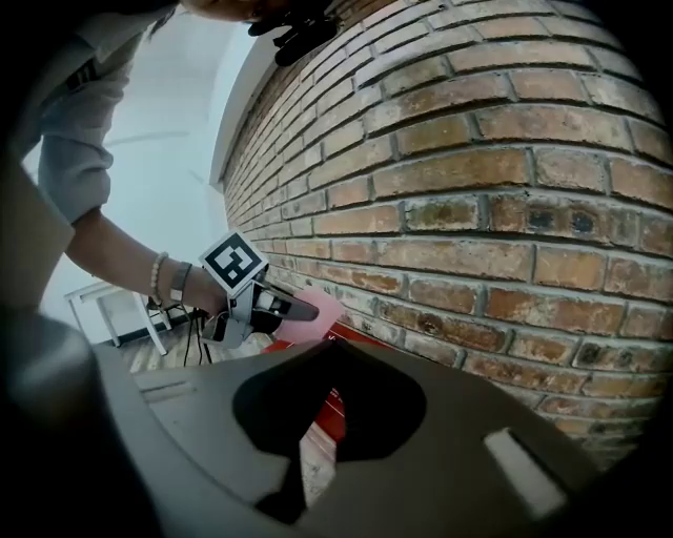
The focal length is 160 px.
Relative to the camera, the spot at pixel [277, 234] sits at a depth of 58 centimeters.
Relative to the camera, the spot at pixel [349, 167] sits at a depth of 28 centimeters.
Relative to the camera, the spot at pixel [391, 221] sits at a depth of 25 centimeters.
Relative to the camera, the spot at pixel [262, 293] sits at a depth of 21 centimeters.
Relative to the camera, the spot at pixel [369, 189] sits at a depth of 27 centimeters.
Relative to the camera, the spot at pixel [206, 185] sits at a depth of 127 centimeters.
